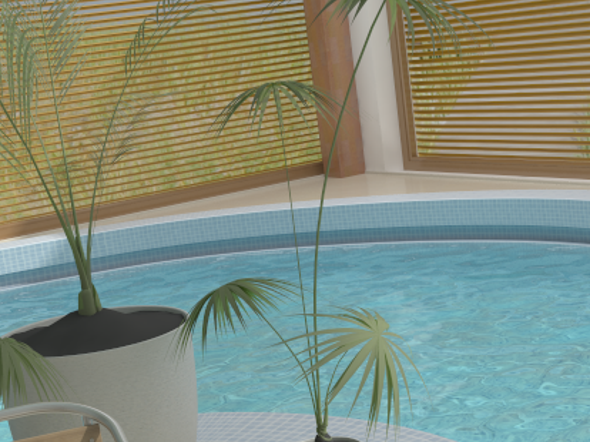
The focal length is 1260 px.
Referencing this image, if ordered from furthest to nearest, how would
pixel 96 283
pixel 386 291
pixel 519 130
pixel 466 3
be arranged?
pixel 519 130, pixel 466 3, pixel 96 283, pixel 386 291

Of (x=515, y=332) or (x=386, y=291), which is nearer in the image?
(x=515, y=332)

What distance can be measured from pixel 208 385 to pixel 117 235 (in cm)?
393

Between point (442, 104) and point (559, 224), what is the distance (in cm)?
323

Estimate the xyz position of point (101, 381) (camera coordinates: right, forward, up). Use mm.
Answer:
(-599, 3888, -497)

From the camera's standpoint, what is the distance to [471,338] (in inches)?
273

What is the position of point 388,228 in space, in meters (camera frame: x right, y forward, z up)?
(0.75, 10.16, -0.06)

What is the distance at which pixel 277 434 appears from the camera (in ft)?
15.3

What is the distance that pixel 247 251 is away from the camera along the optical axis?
412 inches

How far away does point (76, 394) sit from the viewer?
3.89 m

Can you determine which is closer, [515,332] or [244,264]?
[515,332]

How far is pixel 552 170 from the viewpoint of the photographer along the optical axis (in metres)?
10.7

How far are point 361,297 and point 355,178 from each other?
4.07m

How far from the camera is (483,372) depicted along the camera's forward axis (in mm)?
6281

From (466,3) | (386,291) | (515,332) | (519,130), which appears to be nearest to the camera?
(515,332)

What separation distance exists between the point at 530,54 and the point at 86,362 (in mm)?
7897

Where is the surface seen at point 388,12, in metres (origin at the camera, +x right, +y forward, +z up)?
(0.89, 12.19, 2.00)

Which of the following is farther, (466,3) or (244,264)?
(466,3)

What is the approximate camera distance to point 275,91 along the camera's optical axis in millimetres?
3800

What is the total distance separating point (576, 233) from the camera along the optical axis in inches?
362

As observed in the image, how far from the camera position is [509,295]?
7825 millimetres

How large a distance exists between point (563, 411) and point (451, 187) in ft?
17.9

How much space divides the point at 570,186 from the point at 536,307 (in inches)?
115
